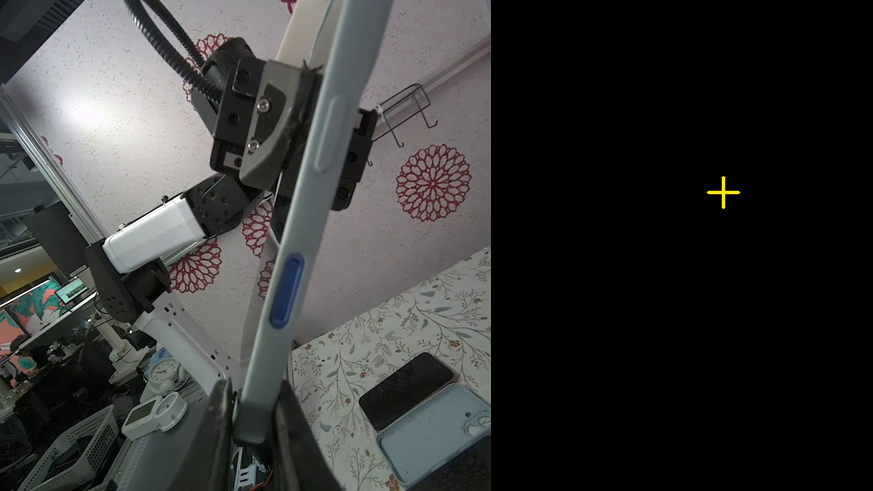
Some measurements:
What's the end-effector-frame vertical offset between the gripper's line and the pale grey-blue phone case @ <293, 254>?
2.0in up.
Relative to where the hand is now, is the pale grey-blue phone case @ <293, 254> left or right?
Right.
